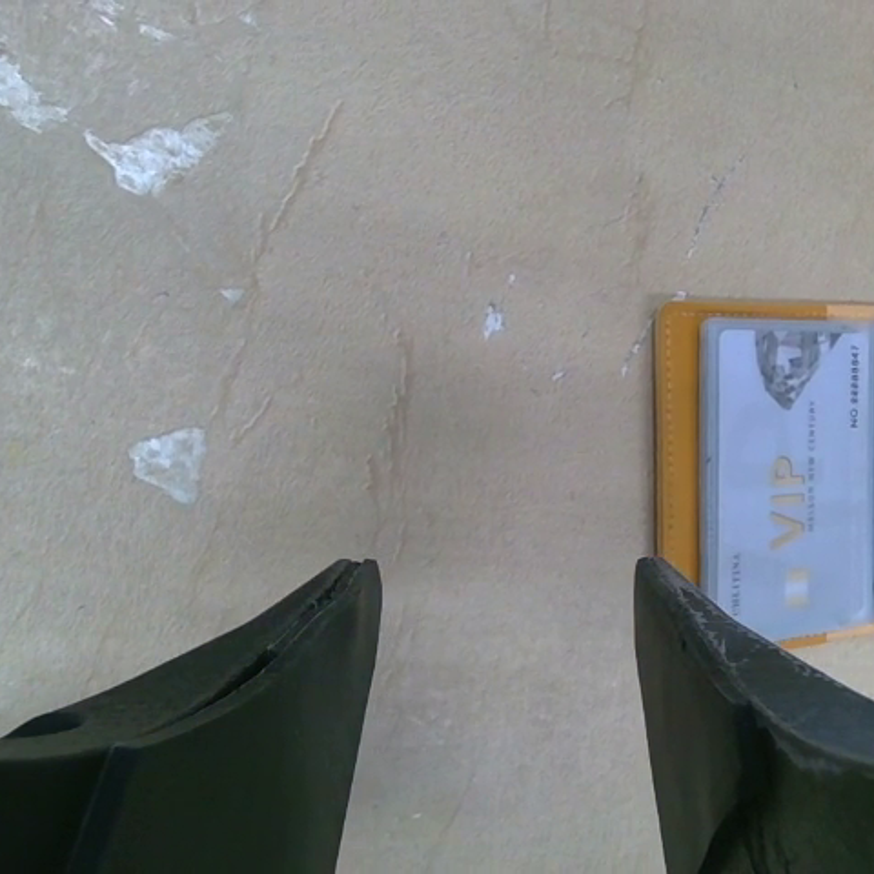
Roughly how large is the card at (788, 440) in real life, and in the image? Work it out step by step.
True size: about 9.2 cm
Endpoints: (788, 321), (788, 636)
Apparent size = 636 - 321 = 315 px
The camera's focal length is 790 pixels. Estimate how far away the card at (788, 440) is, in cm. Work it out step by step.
Distance from the camera = focal length * true size / apparent size = 790 * 9.2 / 315 = 23.1 cm
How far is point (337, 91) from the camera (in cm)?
18.9
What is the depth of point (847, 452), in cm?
23.3
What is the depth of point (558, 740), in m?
0.217
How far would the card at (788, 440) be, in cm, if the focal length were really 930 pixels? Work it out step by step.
Distance from the camera = focal length * true size / apparent size = 930 * 9.2 / 315 = 27.2 cm
